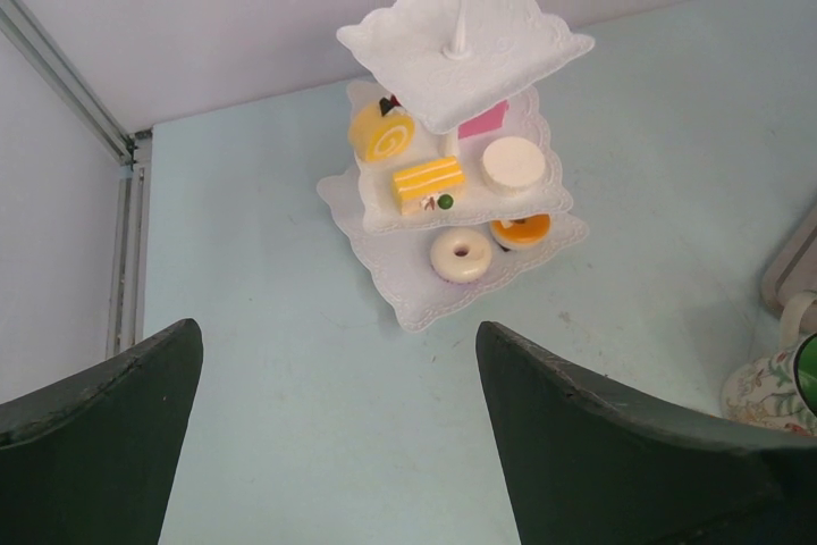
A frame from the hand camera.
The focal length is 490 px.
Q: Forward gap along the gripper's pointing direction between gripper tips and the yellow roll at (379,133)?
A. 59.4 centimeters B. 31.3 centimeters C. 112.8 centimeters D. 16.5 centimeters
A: B
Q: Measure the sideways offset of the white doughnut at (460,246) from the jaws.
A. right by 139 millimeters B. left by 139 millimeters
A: A
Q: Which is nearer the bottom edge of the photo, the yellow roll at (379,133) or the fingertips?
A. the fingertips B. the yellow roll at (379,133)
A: A
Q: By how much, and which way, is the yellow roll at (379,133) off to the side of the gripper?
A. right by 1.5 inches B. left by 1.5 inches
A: A
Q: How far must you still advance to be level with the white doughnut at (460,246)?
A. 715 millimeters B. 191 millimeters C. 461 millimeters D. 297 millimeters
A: D
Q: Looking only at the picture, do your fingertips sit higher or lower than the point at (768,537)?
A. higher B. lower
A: A
